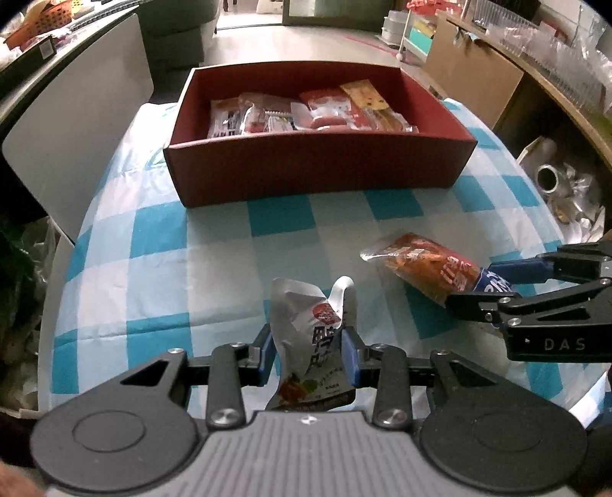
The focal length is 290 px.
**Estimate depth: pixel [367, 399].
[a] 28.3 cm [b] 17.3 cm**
b

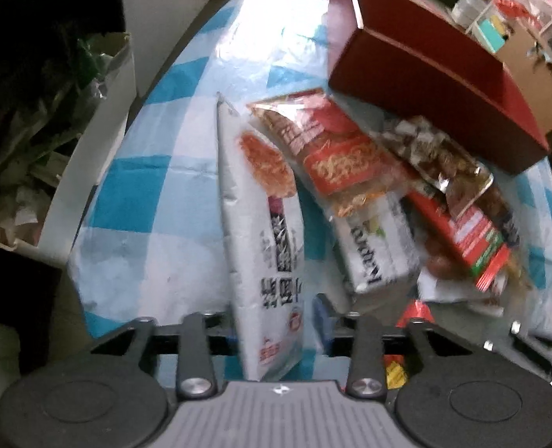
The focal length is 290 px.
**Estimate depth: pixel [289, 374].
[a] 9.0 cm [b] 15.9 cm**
b

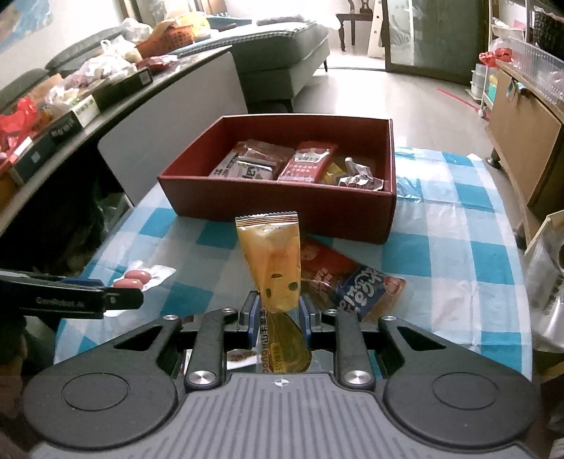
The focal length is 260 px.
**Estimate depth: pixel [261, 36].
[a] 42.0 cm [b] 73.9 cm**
b

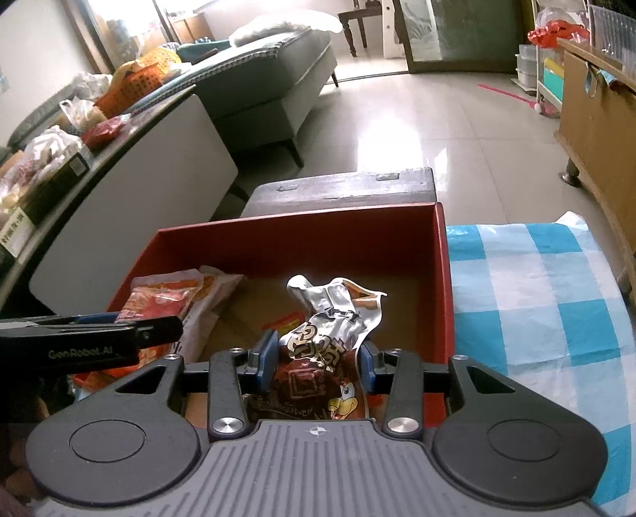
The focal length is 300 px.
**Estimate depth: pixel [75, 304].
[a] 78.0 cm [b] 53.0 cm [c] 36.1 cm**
c

